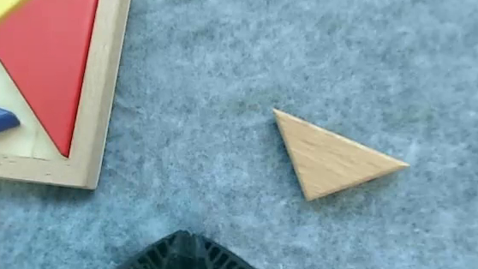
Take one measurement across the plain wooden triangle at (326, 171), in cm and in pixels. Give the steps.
True size ≈ 2.2 cm
Opposite edges: (315, 198), (341, 136)
Size in pixels = √((341 − 315)² + (198 − 136)²) = 67 px
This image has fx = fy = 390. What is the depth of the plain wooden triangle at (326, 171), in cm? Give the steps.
Distance from the camera = focal length × true size / size in pixels = 390 × 2.2 / 67 = 12.8 cm
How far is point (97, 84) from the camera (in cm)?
15.0
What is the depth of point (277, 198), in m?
0.136
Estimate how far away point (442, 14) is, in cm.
13.7
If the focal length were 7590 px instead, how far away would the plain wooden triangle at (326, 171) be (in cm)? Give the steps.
Distance from the camera = focal length × true size / size in pixels = 7590 × 2.2 / 67 = 249.2 cm
